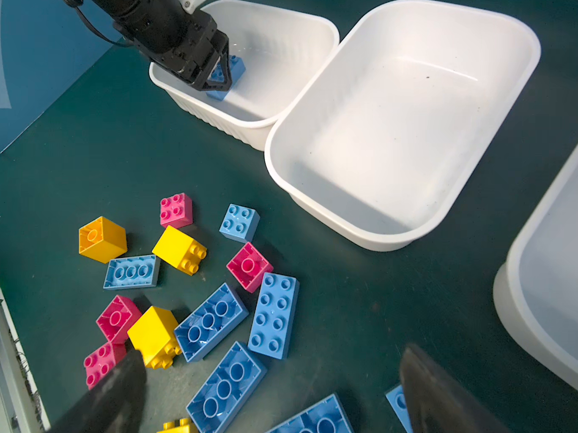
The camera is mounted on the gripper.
What is the camera-frame offset (left/right, up/down, forward/back) of the pink lego at (249, 265) relative to the yellow brick at (178, 249)?
[A] right 74 mm, down 13 mm, back 12 mm [B] left 74 mm, down 13 mm, back 12 mm

A

Would a 10 mm gap between the fingers be wide enough for the pink lego at (249, 265)?
[A] Yes [B] No

B

